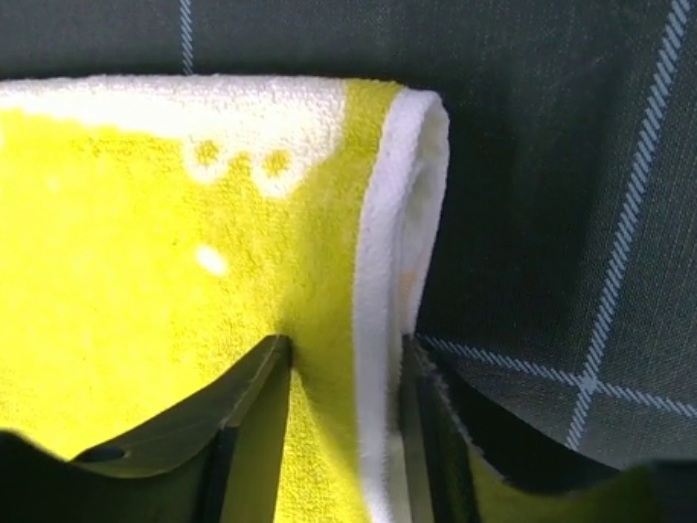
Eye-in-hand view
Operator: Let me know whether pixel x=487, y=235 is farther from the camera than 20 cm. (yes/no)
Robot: No.
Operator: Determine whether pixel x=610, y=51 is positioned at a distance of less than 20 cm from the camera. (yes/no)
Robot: Yes.
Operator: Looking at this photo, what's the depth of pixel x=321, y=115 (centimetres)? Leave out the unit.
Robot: 12.3
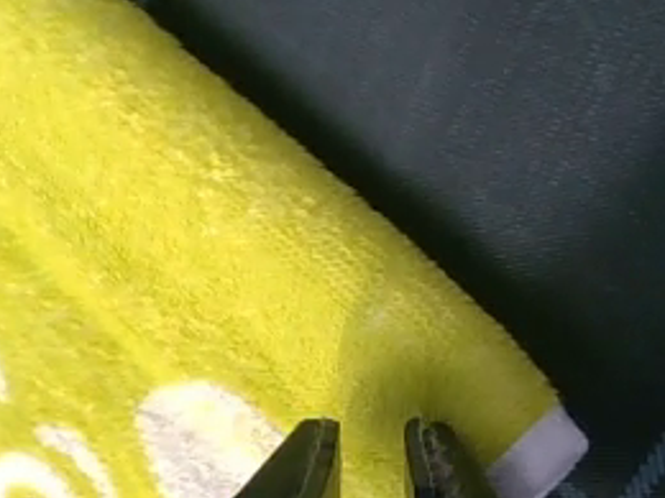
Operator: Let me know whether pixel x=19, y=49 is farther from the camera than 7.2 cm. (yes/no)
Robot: Yes.
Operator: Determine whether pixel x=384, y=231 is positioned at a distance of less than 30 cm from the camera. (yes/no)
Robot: Yes.
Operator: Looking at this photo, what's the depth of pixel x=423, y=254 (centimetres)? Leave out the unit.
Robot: 14.1
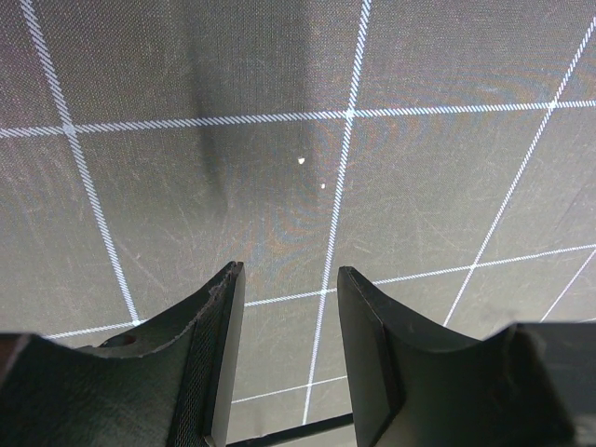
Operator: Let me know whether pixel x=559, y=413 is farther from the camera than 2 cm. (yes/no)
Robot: Yes.
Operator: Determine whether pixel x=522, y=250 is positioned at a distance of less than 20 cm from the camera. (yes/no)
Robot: No.
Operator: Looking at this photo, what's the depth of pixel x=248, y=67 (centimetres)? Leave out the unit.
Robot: 12.8
